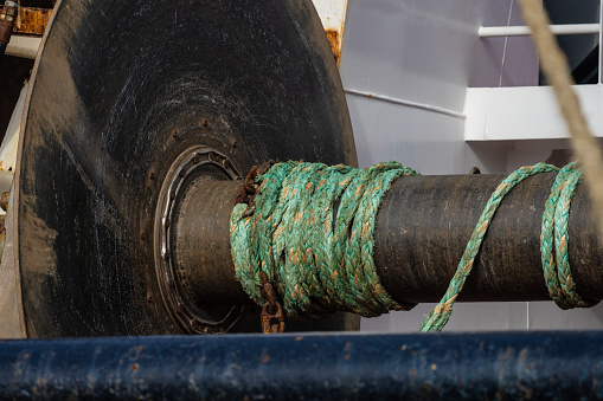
- If I set the coiled green rope @ (345,240) beside the metal hub, which one is bigger? Answer in a sentence.
- When the coiled green rope @ (345,240) is compared to the metal hub, the one with the greater longest dimension is the coiled green rope.
- Could you estimate how far the metal hub is from the camera, in metres? Answer in a sentence.
- The metal hub sits 3.56 m from the camera.
- what is distance between the coiled green rope @ (345,240) and the metal hub @ (167,241)
Use metres. Answer in a sentence.
- Measured point to point, the coiled green rope @ (345,240) and the metal hub @ (167,241) are 0.50 m apart.
